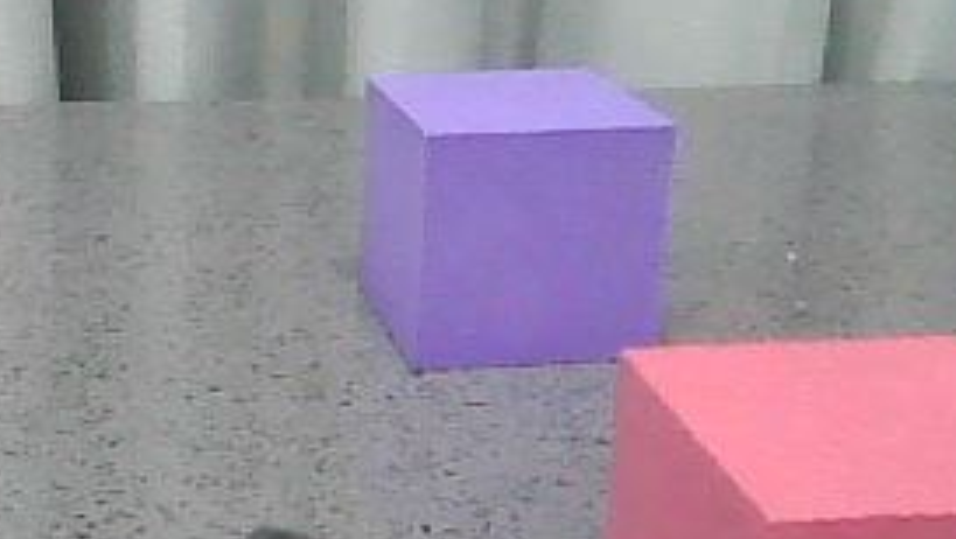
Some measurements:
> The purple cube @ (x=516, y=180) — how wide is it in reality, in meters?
Looks like 0.077 m.
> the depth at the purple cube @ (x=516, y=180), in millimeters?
Close to 404 mm.
